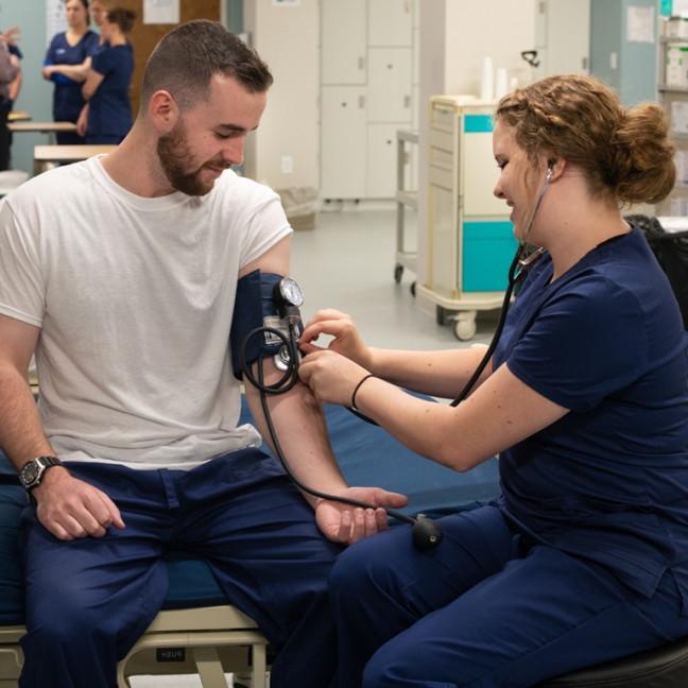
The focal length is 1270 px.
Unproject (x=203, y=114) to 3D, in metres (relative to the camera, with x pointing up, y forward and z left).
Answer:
(0.36, 1.98, 0.22)

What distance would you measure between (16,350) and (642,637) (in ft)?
3.35

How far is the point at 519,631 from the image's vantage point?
1599 millimetres

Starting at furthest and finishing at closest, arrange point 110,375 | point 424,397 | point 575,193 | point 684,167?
point 684,167 > point 424,397 > point 110,375 > point 575,193

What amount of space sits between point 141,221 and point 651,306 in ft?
2.72

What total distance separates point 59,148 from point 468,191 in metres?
2.56

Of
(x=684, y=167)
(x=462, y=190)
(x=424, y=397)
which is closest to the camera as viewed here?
(x=424, y=397)

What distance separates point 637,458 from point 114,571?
0.74m

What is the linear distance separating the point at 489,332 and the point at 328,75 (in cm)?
450

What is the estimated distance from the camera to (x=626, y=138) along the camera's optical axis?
1.65m

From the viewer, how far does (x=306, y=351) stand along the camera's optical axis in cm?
209

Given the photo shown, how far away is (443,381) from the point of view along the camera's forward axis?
206 cm

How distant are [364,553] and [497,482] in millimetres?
538

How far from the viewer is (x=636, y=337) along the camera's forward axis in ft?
5.25

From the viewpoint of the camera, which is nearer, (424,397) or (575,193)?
(575,193)

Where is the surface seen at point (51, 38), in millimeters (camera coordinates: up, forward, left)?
(2455, 10211, 2353)

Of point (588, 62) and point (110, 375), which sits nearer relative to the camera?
point (110, 375)

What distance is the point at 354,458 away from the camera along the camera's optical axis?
7.69 ft

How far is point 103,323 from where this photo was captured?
2000 mm

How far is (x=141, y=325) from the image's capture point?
202cm

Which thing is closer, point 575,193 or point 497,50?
point 575,193

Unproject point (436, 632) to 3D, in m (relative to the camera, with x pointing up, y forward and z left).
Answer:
(-0.37, 1.61, -0.12)

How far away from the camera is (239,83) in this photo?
6.48 ft
